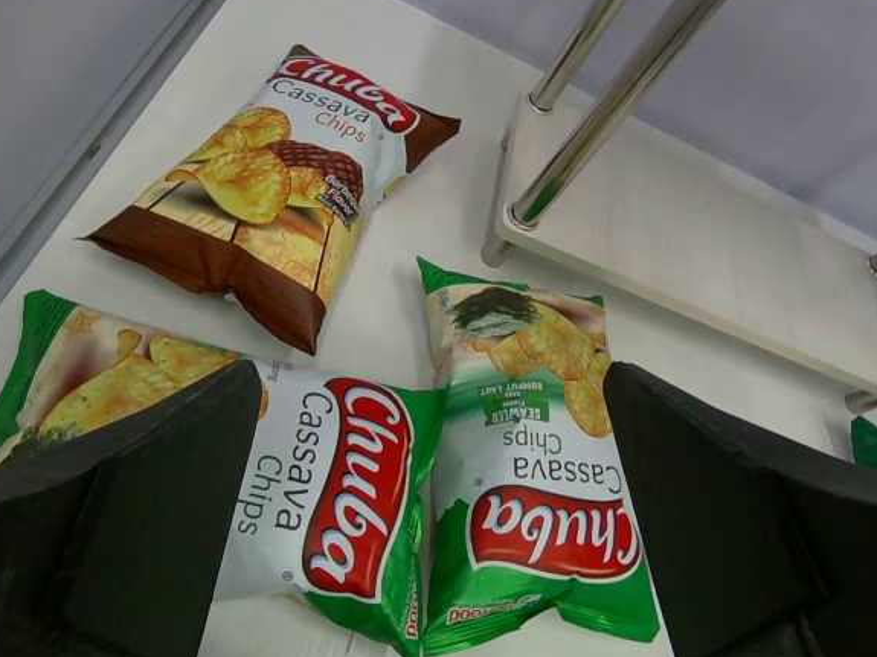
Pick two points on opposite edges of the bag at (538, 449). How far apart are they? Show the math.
Real size ≈ 22.2 cm
Edge pixels: (537, 292), (541, 612)
Size in the image = √((541 − 537)² + (612 − 292)²) = 320 px
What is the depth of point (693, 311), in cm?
55.1
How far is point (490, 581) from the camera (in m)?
0.356
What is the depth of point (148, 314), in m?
0.417
